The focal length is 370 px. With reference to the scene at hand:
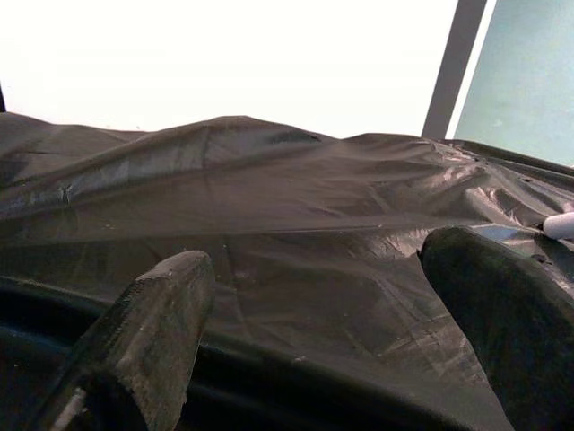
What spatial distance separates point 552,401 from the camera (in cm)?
6.2

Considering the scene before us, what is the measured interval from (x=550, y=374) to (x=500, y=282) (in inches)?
0.71

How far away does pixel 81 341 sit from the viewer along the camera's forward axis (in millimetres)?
61

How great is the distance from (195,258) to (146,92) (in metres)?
0.493

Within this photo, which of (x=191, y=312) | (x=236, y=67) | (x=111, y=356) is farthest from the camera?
(x=236, y=67)

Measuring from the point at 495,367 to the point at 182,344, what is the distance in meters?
0.065

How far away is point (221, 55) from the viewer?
1.694 ft

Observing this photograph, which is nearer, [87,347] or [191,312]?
[87,347]

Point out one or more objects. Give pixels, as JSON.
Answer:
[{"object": "crumpled black plastic sheet", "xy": [297, 215]}]

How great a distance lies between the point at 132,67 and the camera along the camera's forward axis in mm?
491

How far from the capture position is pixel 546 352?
0.063 meters

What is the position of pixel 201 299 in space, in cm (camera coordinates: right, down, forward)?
(-2.2, 2.0, 8.9)

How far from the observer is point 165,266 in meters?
0.082

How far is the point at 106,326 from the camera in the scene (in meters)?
0.063

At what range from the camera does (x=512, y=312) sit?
0.070 metres

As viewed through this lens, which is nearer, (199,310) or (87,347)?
(87,347)

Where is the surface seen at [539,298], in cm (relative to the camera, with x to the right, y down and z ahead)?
(4.4, 1.5, 6.6)
